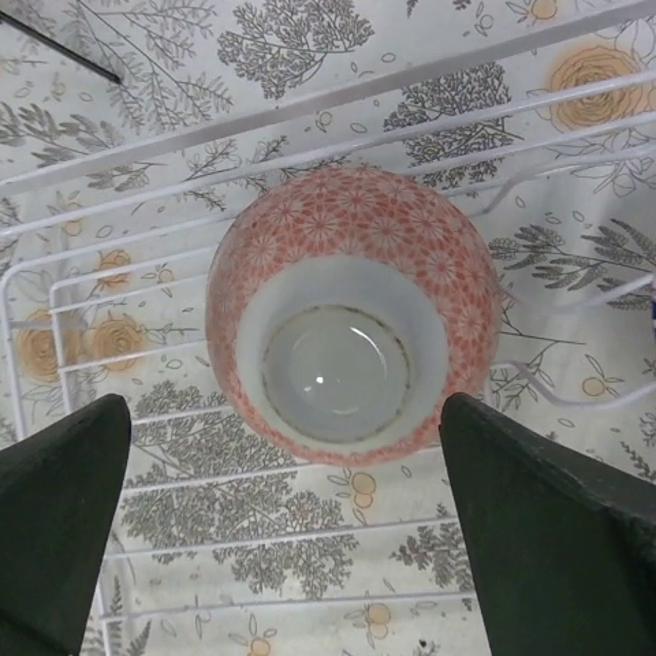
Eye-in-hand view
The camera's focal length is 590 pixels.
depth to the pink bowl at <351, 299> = 18 centimeters
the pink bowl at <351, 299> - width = 10 centimeters
